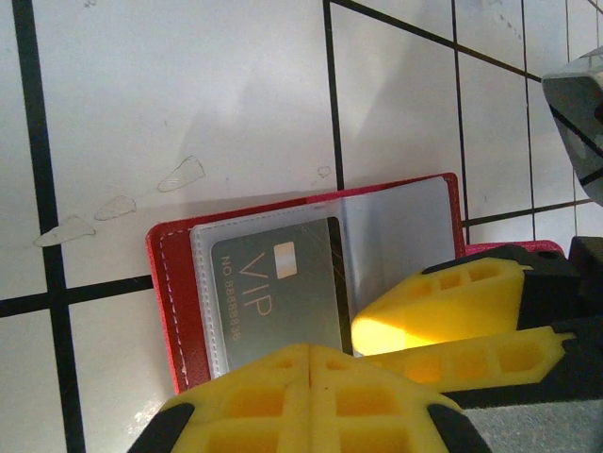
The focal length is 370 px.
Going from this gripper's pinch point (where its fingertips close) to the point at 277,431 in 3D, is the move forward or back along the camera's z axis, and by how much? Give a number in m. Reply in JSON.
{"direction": "back", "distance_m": 0.036}

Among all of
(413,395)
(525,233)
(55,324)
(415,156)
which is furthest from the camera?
(525,233)

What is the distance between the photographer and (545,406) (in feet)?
0.253

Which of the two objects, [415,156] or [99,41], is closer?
[99,41]

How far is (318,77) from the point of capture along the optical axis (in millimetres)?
143

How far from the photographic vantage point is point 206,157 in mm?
114

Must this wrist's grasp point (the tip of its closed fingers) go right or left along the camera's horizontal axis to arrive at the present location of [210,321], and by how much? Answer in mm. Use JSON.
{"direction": "left", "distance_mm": 27}

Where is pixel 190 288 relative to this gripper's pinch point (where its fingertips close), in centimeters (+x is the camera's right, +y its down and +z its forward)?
(-3.2, -1.8, 0.9)

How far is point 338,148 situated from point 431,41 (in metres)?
0.095

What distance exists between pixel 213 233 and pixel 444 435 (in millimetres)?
74

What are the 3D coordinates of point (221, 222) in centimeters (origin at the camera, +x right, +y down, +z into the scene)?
(-2.2, -0.2, 10.8)

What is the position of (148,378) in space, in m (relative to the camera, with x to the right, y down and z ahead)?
(-0.042, 0.042, 0.103)

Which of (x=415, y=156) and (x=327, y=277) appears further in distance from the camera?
(x=415, y=156)

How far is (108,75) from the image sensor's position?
0.097 metres

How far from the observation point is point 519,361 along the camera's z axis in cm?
9.5

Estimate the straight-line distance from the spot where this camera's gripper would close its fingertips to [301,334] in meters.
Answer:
0.031

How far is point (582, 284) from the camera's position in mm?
123

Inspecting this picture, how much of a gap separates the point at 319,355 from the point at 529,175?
0.257 metres

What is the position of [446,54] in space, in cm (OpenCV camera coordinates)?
(8.0, -9.5, 20.1)

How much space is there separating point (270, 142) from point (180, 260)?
0.172ft

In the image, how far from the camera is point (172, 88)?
108mm

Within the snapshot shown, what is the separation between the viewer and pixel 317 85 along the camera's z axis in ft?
0.468

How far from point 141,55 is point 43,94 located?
2.8cm

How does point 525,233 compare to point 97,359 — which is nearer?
point 97,359

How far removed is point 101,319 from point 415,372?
0.282 ft

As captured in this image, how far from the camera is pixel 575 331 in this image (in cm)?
9.1

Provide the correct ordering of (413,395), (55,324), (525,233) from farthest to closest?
(525,233) > (55,324) > (413,395)
